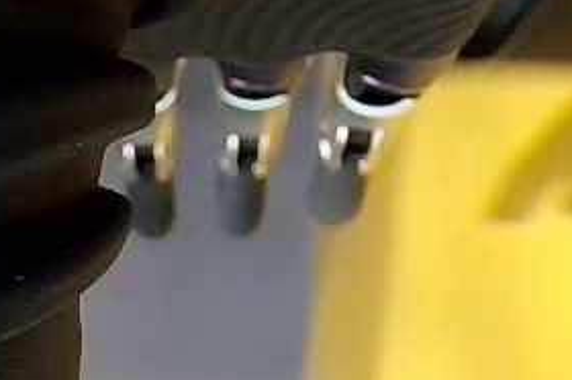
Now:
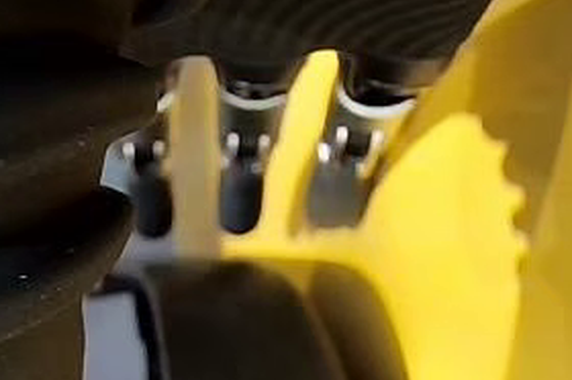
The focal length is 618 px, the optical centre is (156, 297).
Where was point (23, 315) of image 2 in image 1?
on the gripper
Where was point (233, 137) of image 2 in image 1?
on the gripper
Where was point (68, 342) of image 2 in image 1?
on the gripper
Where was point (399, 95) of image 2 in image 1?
on the gripper
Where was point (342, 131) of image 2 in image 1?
on the gripper
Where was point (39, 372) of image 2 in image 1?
on the gripper
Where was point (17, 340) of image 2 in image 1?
on the gripper
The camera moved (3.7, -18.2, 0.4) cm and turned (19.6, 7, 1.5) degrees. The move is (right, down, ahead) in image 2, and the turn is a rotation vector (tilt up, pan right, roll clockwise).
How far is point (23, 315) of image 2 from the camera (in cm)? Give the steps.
Same point in image 1: it moves with the camera, so can't triangulate
Estimated depth ≈ 6.7 cm
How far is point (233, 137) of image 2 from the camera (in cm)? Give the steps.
Same point in image 1: it moves with the camera, so can't triangulate
Estimated depth ≈ 16.8 cm
